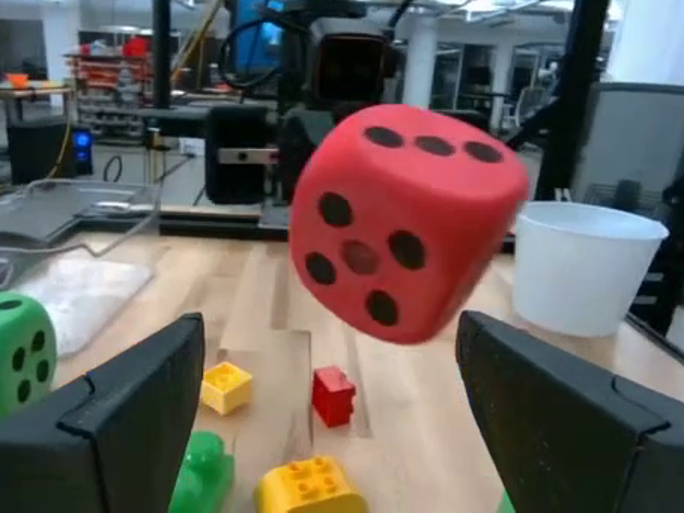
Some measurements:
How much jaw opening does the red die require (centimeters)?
About 8.1 centimetres.
